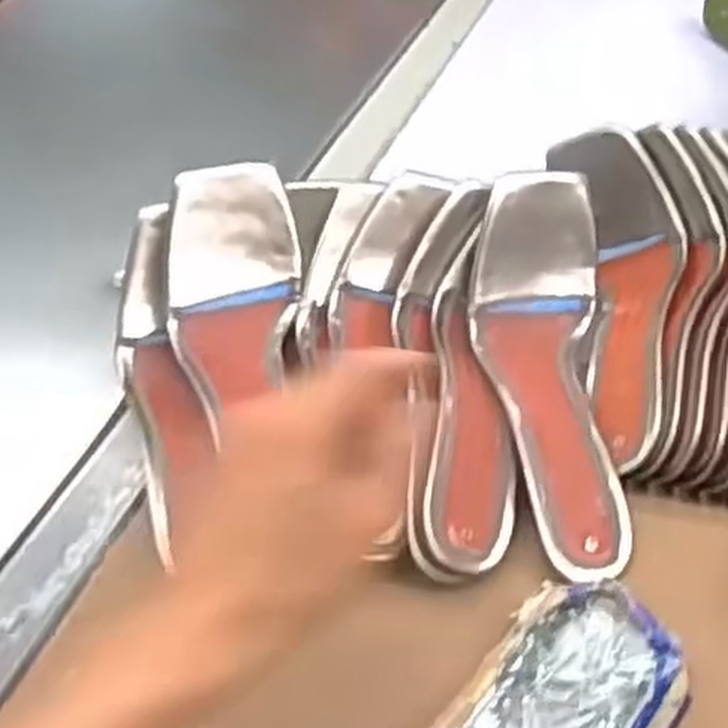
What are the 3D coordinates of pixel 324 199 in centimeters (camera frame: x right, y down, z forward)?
(-2.3, -10.2, 61.4)

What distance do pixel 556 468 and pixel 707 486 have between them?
7.7 centimetres

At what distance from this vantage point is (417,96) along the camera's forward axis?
796mm

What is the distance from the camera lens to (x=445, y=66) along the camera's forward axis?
824 millimetres

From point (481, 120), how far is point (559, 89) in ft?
0.274

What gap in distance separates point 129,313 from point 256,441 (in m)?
0.272

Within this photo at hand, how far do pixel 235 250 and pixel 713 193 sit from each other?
28.7cm

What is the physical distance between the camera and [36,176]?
0.964m

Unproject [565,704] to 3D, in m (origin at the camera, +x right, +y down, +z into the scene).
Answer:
(0.089, 0.145, 0.441)

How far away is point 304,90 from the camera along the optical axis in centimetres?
112.1

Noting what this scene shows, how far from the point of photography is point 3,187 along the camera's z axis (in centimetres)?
94.9

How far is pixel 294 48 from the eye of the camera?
109.8 centimetres

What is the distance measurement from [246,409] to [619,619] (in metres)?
0.207

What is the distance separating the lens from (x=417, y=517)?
19.10 inches

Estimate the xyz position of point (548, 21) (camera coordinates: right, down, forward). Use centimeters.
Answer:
(16.9, -31.5, 87.2)

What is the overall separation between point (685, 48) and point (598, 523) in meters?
0.520

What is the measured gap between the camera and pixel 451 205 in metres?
0.581

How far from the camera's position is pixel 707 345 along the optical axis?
1.690ft
